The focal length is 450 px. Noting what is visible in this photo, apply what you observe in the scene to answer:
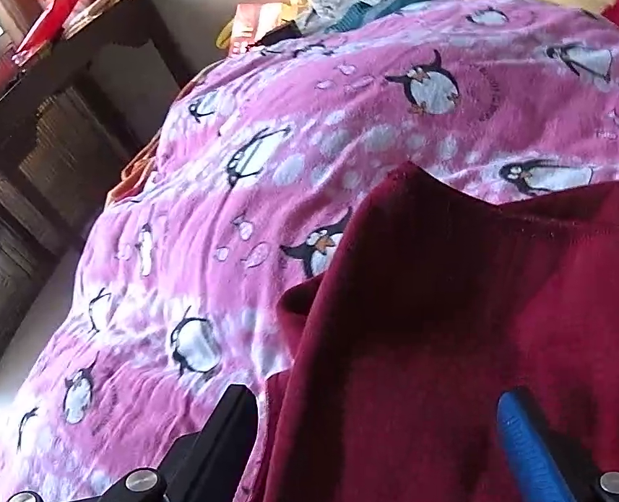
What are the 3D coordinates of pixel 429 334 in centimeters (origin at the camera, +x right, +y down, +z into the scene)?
(4.4, 3.1, 15.9)

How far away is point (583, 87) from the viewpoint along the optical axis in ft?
0.790

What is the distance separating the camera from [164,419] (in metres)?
0.253

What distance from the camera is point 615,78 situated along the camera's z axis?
0.238 m

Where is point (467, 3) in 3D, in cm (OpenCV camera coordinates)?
(14.5, -24.7, 36.8)

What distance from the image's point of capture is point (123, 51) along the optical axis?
5.660 feet

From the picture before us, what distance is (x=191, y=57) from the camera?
1644 mm

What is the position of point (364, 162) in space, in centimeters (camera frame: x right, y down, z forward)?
(3.1, -5.1, 24.9)

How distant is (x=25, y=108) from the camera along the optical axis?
121.4 centimetres

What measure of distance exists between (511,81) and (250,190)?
183 mm

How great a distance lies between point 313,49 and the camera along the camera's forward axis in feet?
1.456

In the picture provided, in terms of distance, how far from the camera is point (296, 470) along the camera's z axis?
15.0 cm

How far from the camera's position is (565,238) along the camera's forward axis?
15.1 cm

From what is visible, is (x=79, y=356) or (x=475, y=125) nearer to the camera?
(x=475, y=125)

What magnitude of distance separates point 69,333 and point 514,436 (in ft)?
1.442

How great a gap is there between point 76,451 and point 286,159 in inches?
9.83

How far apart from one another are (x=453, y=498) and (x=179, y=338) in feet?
0.666

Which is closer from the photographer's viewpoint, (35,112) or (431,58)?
(431,58)

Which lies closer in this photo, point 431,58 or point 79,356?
point 431,58

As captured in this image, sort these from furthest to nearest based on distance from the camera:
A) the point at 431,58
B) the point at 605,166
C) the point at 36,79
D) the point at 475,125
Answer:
the point at 36,79
the point at 431,58
the point at 475,125
the point at 605,166

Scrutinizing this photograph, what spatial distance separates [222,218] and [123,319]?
0.140m

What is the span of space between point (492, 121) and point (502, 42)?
8.4cm

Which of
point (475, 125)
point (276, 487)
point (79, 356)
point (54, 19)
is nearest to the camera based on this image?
point (276, 487)
